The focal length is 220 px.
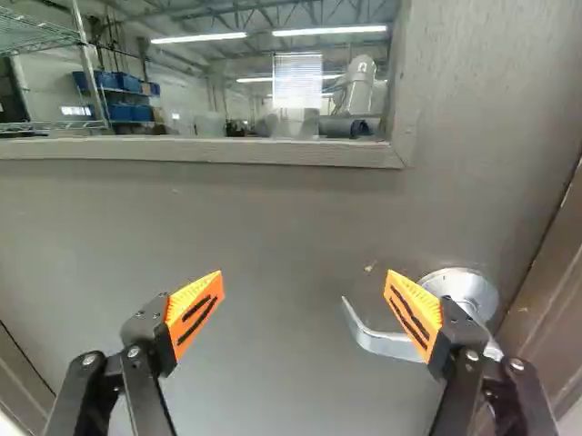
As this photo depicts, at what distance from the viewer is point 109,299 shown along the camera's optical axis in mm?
341

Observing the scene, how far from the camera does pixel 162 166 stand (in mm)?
245

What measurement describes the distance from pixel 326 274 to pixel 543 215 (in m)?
0.218

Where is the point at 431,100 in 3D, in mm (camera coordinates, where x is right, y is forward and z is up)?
(109, 176, 105)

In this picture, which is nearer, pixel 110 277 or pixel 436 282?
pixel 436 282

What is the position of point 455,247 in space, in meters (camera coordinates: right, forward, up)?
(0.161, 0.223, -0.020)

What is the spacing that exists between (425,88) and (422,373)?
0.345 metres

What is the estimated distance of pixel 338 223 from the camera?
0.235 m

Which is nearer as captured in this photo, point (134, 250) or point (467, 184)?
point (467, 184)

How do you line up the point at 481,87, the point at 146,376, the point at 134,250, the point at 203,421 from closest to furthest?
the point at 146,376 → the point at 481,87 → the point at 134,250 → the point at 203,421

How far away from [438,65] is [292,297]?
0.892 ft

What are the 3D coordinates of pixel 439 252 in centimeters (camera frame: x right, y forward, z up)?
(14.8, 22.7, -2.6)

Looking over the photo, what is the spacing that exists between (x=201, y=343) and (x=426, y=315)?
344 mm

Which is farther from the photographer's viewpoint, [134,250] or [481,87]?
[134,250]

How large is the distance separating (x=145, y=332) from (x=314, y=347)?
25.3 centimetres

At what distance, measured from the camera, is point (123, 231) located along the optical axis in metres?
0.286

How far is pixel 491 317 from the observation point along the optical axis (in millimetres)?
230

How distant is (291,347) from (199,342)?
0.492 ft

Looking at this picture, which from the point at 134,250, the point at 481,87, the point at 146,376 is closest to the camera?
the point at 146,376

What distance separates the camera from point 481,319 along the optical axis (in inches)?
8.81

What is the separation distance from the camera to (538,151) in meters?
0.179

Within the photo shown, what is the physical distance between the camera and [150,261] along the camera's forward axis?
0.973 ft

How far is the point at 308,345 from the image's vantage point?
30.9 centimetres
